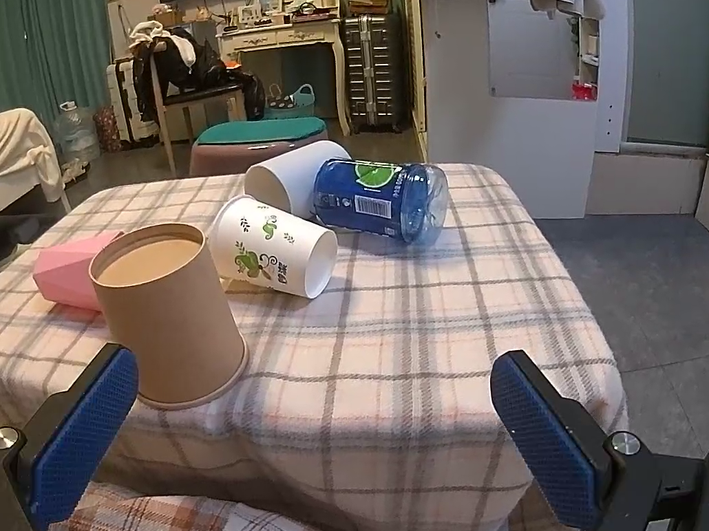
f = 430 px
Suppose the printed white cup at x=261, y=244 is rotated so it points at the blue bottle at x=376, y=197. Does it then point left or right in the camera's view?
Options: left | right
right
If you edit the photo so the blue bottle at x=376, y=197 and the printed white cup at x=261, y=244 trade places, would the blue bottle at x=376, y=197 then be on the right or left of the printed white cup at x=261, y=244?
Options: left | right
left
